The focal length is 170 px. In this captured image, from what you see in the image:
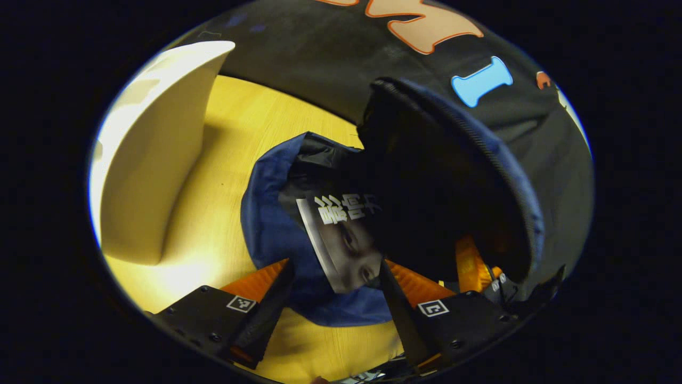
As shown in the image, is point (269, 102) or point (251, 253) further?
point (269, 102)

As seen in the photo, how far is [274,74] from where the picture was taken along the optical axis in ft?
0.932

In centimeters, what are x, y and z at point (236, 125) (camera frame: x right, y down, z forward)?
(-18.7, -14.2, 23.7)

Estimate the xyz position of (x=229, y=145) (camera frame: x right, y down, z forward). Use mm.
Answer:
(-180, -91, 220)

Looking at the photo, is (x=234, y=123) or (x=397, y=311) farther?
(x=234, y=123)

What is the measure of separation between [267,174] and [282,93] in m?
0.308

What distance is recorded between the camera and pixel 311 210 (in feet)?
0.758

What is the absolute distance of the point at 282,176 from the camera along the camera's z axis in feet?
0.709

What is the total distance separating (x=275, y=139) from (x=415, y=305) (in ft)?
1.079

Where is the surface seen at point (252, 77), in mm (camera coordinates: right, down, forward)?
(-222, -332, 279)

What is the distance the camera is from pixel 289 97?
1.162ft

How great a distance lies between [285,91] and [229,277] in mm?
460

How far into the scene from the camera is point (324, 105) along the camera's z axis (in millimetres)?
402

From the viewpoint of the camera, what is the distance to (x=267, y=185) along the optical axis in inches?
8.00

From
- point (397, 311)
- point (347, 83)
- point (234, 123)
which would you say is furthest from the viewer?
point (347, 83)

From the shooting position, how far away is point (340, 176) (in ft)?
0.897

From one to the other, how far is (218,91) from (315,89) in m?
0.237

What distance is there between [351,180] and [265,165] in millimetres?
144

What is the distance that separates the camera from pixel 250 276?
10.4cm

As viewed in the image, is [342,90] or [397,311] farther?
[342,90]

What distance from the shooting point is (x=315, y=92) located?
0.353 metres

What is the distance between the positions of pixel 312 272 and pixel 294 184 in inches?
5.40

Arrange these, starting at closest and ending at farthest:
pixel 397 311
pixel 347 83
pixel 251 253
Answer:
pixel 397 311, pixel 251 253, pixel 347 83
